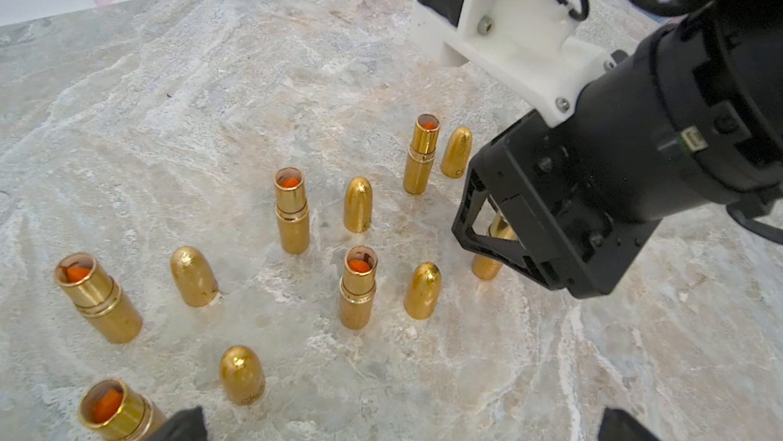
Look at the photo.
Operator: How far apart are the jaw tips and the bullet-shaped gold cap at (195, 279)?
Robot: 17.4cm
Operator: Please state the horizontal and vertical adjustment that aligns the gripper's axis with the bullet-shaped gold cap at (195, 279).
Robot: left: 11.3cm, down: 5.7cm
